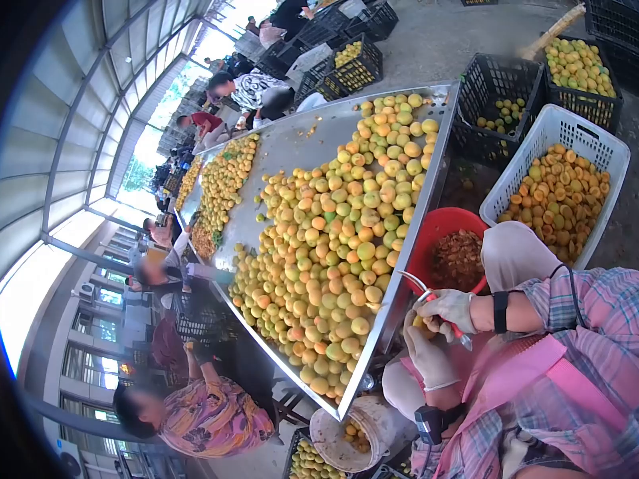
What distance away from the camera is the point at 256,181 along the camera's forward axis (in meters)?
1.390

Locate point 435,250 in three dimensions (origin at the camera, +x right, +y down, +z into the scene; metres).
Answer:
(0.429, 0.042, 0.840)

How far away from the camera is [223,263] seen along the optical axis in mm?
1432

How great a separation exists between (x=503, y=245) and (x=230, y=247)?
139.3cm

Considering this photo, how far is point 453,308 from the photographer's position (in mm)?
325

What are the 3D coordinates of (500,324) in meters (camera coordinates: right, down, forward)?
(0.269, 0.133, 0.282)

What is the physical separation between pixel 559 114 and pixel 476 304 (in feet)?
2.523

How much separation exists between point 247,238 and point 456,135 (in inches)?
44.18

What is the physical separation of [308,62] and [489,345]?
2829 mm

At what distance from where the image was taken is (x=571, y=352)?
14.1 cm

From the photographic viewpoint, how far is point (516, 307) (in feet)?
0.855

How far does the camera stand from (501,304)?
280 millimetres

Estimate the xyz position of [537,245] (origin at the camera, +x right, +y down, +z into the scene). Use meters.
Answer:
(0.396, 0.010, 0.319)

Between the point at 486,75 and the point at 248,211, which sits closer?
the point at 486,75

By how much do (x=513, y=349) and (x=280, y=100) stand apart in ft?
7.322

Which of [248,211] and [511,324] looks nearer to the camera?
[511,324]

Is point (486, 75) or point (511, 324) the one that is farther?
point (486, 75)

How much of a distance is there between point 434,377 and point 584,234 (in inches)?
27.57

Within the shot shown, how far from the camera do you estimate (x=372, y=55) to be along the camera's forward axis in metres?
1.489

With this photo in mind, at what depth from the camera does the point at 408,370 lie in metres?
0.451

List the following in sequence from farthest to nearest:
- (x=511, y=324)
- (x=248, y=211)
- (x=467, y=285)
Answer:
(x=248, y=211) > (x=467, y=285) > (x=511, y=324)

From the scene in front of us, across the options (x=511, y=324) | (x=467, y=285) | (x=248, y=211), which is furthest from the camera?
(x=248, y=211)

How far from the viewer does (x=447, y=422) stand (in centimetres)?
26.2
